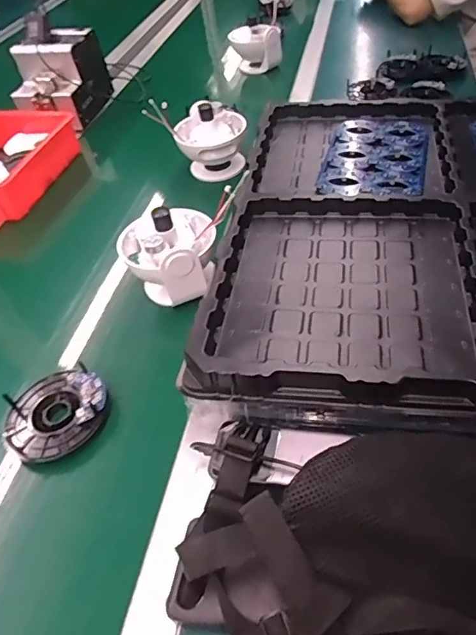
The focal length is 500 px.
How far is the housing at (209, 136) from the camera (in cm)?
83.7
